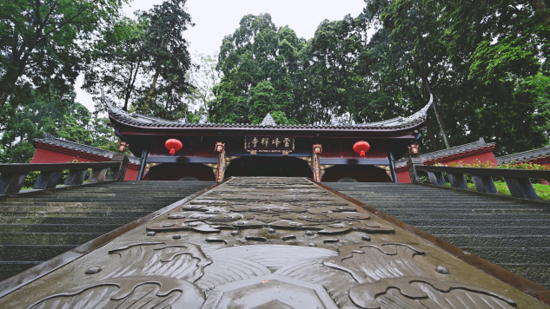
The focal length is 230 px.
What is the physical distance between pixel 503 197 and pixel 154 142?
9.73 m

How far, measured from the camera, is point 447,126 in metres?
16.7

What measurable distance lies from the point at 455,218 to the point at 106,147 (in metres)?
20.5

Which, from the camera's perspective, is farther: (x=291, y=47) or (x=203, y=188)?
(x=291, y=47)

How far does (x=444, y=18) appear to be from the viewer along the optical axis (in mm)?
10511

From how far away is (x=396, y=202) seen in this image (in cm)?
308

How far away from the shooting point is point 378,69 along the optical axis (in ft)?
58.8

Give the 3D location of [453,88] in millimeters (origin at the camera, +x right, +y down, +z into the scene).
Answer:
(11860, -4391, 15334)

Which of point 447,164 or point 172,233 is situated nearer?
point 172,233

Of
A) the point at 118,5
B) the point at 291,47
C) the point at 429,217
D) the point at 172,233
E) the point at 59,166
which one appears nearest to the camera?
the point at 172,233

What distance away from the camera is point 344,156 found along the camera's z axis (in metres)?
8.95

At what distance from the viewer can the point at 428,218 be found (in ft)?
7.75

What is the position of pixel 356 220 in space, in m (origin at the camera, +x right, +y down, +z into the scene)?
(0.74, 0.60, 2.08)

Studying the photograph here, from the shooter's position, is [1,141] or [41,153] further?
[1,141]

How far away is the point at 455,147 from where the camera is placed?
866 centimetres

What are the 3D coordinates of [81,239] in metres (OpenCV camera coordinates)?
(-1.50, 0.66, 1.75)

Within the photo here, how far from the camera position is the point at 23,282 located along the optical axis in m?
1.04

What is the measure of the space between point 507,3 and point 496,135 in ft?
35.0

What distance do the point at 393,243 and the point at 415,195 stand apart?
2569mm

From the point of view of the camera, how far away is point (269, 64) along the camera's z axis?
19245 mm

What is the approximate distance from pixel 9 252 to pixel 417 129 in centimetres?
1003

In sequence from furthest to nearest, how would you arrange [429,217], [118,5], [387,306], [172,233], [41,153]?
1. [118,5]
2. [41,153]
3. [429,217]
4. [172,233]
5. [387,306]

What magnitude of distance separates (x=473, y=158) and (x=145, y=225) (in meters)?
10.3
